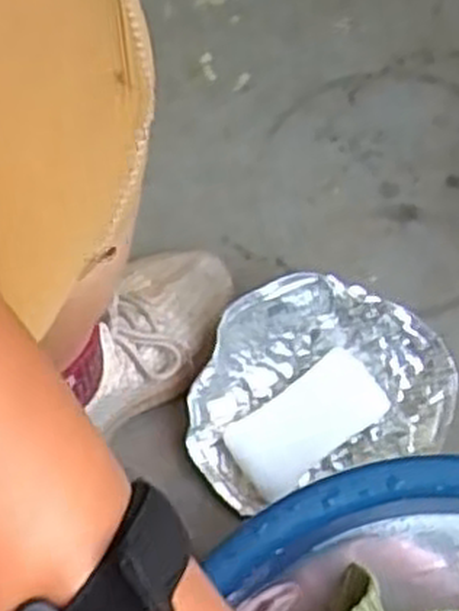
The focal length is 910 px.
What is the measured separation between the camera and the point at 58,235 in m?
0.30

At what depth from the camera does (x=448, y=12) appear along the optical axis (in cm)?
80.7

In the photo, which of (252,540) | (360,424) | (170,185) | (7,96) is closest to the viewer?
(7,96)

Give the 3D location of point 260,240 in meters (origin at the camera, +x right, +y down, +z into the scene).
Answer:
(0.025, -0.052, 0.719)

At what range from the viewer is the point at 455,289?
69.4 cm

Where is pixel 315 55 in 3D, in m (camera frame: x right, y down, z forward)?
(0.076, -0.220, 0.790)

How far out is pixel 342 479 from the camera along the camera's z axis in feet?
1.70

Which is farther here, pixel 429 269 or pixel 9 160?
pixel 429 269

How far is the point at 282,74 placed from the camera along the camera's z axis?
78.4 cm

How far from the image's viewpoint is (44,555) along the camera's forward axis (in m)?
0.23

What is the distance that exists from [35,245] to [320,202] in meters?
0.46

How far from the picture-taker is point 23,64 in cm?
26.1

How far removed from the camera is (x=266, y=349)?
0.66m

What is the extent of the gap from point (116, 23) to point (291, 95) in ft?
1.60

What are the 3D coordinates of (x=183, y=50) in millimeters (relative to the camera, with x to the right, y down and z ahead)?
(-40, -226, 799)

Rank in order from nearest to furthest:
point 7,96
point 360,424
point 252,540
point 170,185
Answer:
point 7,96
point 252,540
point 360,424
point 170,185

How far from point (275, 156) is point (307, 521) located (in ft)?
1.11

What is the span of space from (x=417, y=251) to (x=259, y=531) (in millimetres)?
289

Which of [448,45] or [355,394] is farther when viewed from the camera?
[448,45]

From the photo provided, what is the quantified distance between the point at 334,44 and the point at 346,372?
0.31 m

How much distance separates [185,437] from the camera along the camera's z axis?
64.7cm

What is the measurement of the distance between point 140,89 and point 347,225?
0.42 meters

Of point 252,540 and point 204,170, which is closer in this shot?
point 252,540
